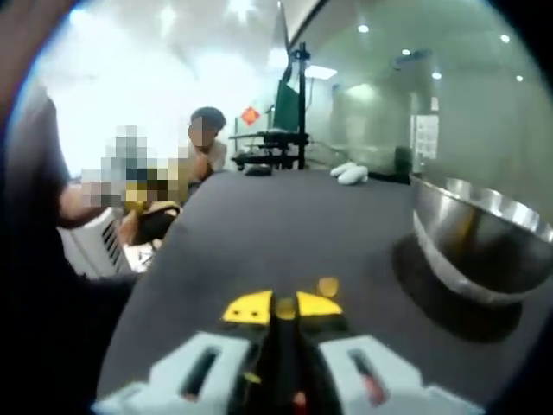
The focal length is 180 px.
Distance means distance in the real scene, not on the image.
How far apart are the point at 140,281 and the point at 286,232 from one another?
0.180 meters

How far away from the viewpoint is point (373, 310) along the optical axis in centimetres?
10.6

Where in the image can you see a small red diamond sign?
[250, 115]

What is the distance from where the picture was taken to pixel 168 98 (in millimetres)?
2237

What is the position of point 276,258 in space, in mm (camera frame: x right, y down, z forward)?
(-8, 49, 175)

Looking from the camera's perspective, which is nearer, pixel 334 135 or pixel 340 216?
pixel 340 216

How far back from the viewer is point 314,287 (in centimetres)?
13.6

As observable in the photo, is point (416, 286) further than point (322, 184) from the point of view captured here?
No

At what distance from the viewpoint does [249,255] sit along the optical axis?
179mm

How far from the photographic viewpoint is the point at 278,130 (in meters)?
0.822

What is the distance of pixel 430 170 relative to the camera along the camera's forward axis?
485 millimetres

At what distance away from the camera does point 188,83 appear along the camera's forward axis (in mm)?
2320

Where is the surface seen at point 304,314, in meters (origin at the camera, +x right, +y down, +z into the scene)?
(0.010, 0.053, 0.080)

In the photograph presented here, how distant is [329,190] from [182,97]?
131.45 inches

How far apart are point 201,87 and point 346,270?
3481 millimetres

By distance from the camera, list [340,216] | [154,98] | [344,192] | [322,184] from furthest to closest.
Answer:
[154,98], [322,184], [344,192], [340,216]

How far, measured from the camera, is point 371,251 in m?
0.182

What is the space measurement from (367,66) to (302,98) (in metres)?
0.414
